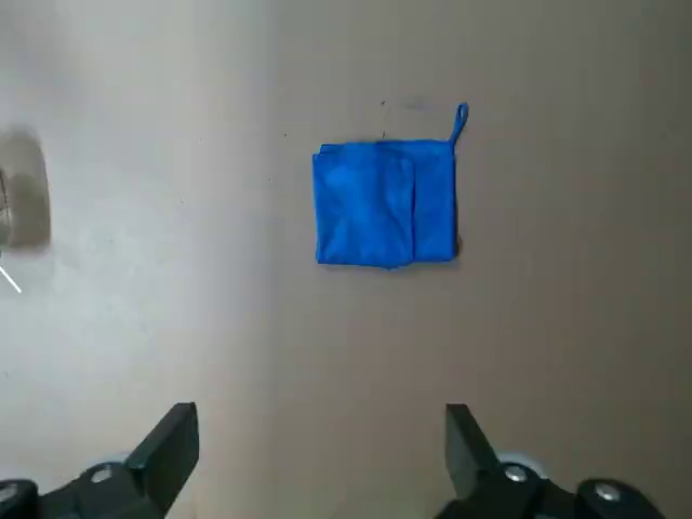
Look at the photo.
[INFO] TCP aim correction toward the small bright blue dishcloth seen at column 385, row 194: right 0.05 metres, up 0.09 metres
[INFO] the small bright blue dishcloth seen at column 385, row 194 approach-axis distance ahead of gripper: 0.36 metres
